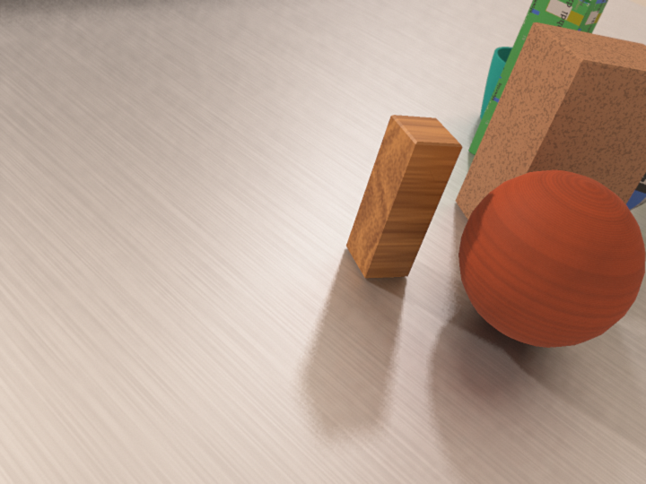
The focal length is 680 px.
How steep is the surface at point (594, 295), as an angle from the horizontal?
77°
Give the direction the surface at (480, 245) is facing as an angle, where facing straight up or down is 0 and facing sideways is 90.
79°
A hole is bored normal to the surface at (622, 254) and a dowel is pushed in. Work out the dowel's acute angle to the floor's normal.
50°
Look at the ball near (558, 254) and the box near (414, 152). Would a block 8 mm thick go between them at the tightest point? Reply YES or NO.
YES
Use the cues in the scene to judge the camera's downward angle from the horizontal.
34°
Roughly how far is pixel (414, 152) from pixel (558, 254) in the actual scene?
60 mm
